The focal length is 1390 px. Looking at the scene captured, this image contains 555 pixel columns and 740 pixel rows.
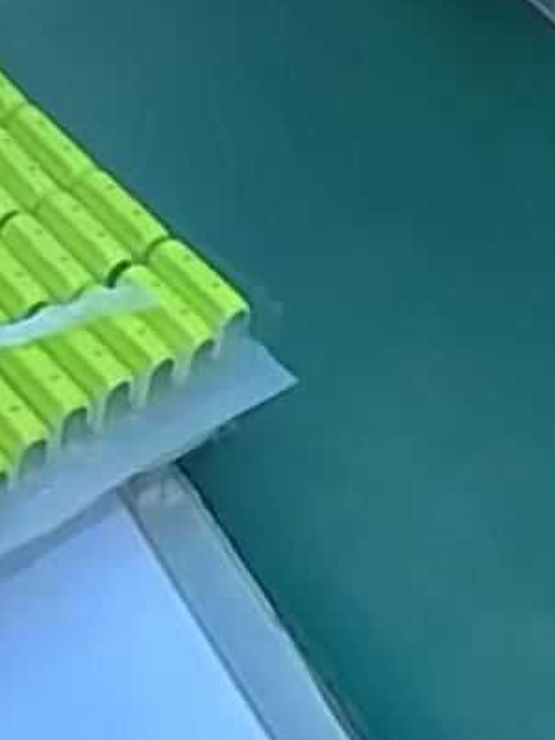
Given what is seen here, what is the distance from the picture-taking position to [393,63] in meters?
1.59

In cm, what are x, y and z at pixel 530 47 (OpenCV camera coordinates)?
(26.9, -34.5, 147.9)

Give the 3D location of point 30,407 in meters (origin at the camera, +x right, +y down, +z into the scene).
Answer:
(-0.147, 0.022, 0.818)

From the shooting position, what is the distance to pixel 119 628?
0.87m

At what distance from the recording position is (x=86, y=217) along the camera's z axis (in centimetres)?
91.7

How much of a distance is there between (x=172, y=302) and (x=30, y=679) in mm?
245

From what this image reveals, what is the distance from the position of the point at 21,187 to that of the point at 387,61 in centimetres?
77.3

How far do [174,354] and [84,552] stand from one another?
0.14 metres

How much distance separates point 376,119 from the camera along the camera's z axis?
1566 mm

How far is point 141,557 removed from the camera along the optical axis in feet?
2.94

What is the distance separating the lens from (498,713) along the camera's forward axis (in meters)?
0.92

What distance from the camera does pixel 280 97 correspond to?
5.304 feet

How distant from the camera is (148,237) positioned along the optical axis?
92.0cm

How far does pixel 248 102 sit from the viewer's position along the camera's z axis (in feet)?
5.36

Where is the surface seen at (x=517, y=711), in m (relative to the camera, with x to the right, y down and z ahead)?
(0.153, 0.219, 0.925)
